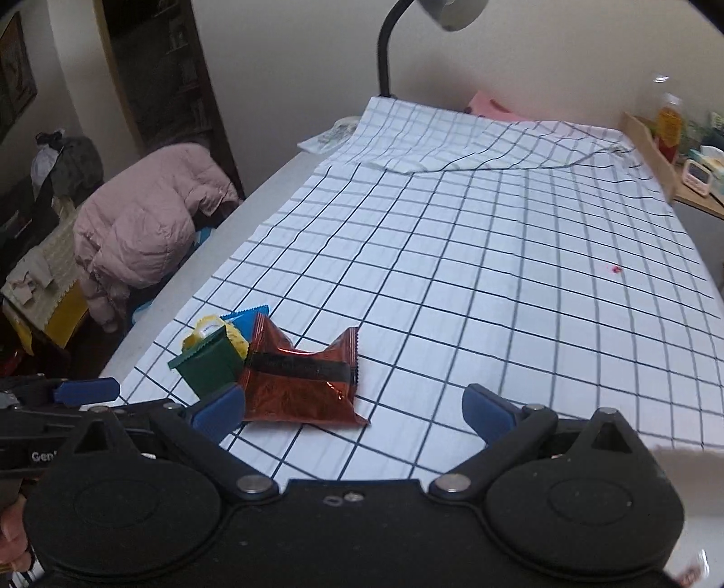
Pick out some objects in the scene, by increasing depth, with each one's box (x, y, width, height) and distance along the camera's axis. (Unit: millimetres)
1. green snack packet: [168, 327, 76, 71]; 239 mm
2. brown snack packet: [239, 314, 128, 111]; 241 mm
3. yellow snack packet: [182, 315, 67, 44]; 256 mm
4. blue snack packet: [220, 305, 49, 38]; 322 mm
5. white checkered tablecloth: [122, 98, 602, 388]; 357 mm
6. pink puffer jacket: [74, 143, 164, 189]; 747 mm

